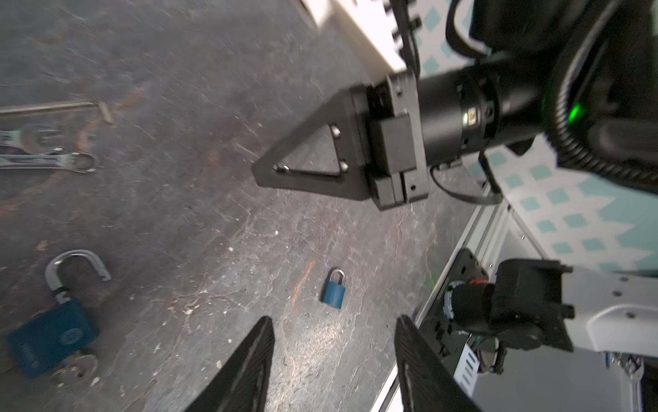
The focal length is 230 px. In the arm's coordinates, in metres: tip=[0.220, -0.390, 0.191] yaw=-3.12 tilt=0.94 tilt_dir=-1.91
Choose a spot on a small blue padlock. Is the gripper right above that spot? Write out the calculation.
Small blue padlock: pixel (334, 292)
Going straight down, the gripper lands at: (257, 313)
Gap right in the image ≈ 0.087 m
Gap up in the image ≈ 0.019 m
Image right, in the arm's axes = (cos(yaw), sin(yaw)) = (cos(-3.12), sin(-3.12)) = (-1.000, -0.022)
Image up, in the arm's axes = (-sin(yaw), cos(yaw)) = (0.022, -1.000)
Move = gap right × image right + gap up × image up = 0.087 × (-1.000, -0.022) + 0.019 × (0.022, -1.000) = (-0.087, -0.021) m
Goal = tip + move = (0.220, -0.390) + (-0.087, -0.021) = (0.133, -0.411) m
Distance to move = √((-0.087)² + (-0.021)²) = 0.089 m
Lined up (within 0.02 m)? 0.089 ≥ 0.02, so no
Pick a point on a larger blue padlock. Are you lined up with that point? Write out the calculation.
Larger blue padlock: pixel (62, 331)
Going straight down, the gripper lands at: (257, 313)
Gap right in the image ≈ -0.143 m
Gap up in the image ≈ -0.007 m
Image right, in the arm's axes = (cos(yaw), sin(yaw)) = (cos(-3.12), sin(-3.12)) = (-1.000, -0.022)
Image up, in the arm's axes = (-sin(yaw), cos(yaw)) = (0.022, -1.000)
Move = gap right × image right + gap up × image up = -0.143 × (-1.000, -0.022) + (-0.007) × (0.022, -1.000) = (0.143, 0.010) m
Goal = tip + move = (0.220, -0.390) + (0.143, 0.010) = (0.363, -0.380) m
Distance to move = √(0.143² + 0.010²) = 0.143 m
Lined up (within 0.02 m)? 0.143 ≥ 0.02, so no
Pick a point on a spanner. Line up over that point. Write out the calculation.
Spanner: pixel (78, 162)
Going straight down, the gripper lands at: (257, 313)
Gap right in the image ≈ -0.177 m
Gap up in the image ≈ 0.125 m
Image right, in the arm's axes = (cos(yaw), sin(yaw)) = (cos(-3.12), sin(-3.12)) = (-1.000, -0.022)
Image up, in the arm's axes = (-sin(yaw), cos(yaw)) = (0.022, -1.000)
Move = gap right × image right + gap up × image up = -0.177 × (-1.000, -0.022) + 0.125 × (0.022, -1.000) = (0.180, -0.121) m
Goal = tip + move = (0.220, -0.390) + (0.180, -0.121) = (0.400, -0.511) m
Distance to move = √(0.180² + (-0.121)²) = 0.217 m
Lined up before moving (within 0.02 m)? 0.217 ≥ 0.02, so no
